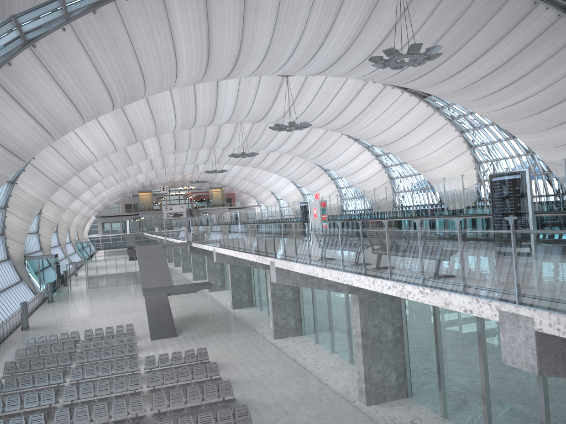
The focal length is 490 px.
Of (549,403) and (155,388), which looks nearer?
(549,403)

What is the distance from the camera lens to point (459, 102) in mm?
42761

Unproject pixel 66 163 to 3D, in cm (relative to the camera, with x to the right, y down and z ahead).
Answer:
(-1938, -437, 4380)

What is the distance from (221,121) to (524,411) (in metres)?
44.3

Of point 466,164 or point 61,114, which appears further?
point 466,164

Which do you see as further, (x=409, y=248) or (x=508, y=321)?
(x=409, y=248)

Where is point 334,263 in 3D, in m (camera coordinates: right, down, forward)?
(1.13, 1.14, 10.80)

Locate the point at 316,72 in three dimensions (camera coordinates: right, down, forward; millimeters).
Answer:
(2534, -10619, 37148)

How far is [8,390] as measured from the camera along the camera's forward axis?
60.4 feet

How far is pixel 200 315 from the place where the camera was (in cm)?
3300

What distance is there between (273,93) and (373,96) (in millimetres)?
10428

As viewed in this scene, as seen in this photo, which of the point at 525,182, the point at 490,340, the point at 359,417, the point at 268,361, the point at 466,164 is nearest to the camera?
the point at 525,182

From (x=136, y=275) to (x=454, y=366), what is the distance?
4268 cm

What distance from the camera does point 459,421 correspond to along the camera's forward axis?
13954mm

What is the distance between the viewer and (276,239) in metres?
14.7

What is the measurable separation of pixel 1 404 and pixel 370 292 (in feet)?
42.0

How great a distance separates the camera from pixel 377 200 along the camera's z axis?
2131cm

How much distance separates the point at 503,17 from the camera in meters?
31.7

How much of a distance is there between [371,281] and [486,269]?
10.4ft

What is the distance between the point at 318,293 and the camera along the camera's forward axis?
2352 cm

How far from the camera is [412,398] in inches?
639

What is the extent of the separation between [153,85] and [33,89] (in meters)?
7.52

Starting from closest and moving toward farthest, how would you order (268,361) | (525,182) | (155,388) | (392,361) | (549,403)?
(525,182) < (549,403) < (392,361) < (155,388) < (268,361)
